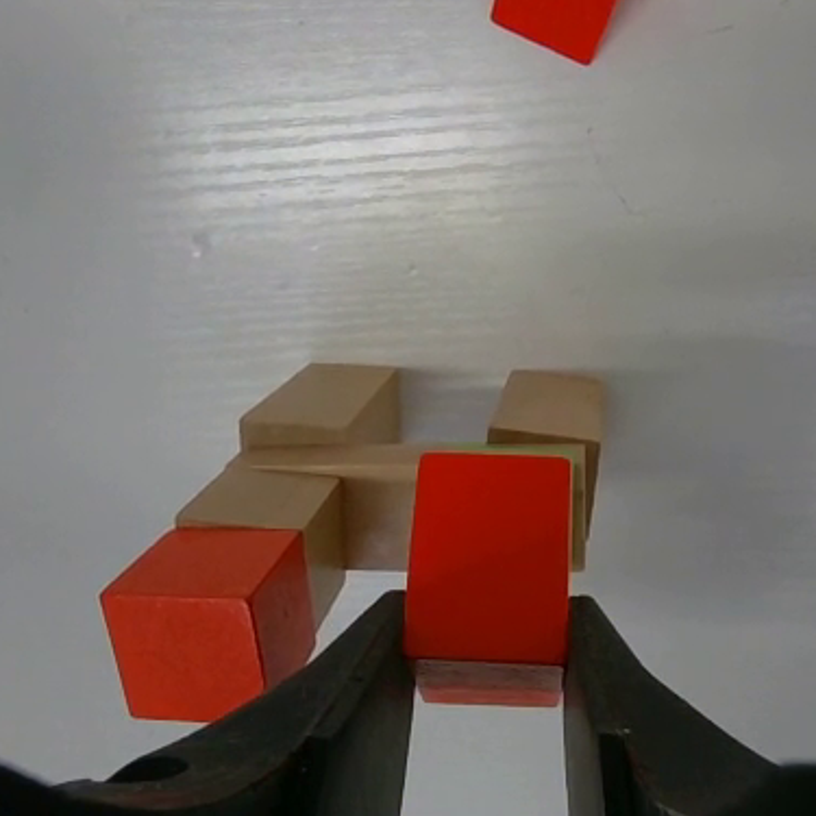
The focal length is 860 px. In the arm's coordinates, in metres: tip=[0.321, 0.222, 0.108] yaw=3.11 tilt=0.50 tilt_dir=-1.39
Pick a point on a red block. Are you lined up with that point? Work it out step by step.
Red block: pixel (209, 614)
Going straight down, the gripper lands at: (488, 614)
Error right in the image ≈ -0.040 m
Error up in the image ≈ 0.008 m
Image right, in the arm's axes = (cos(yaw), sin(yaw)) = (cos(3.11), sin(3.11)) = (-1.000, 0.032)
Image up, in the arm's axes = (-sin(yaw), cos(yaw)) = (-0.032, -1.000)
Move = error right × image right + error up × image up = -0.040 × (-1.000, 0.032) + 0.008 × (-0.032, -1.000) = (0.040, -0.009) m
Goal = tip + move = (0.321, 0.222) + (0.040, -0.009) = (0.361, 0.213) m
Distance to move = √(0.040² + (-0.009)²) = 0.041 m
Lined up (within 0.02 m)? 0.041 ≥ 0.02, so no
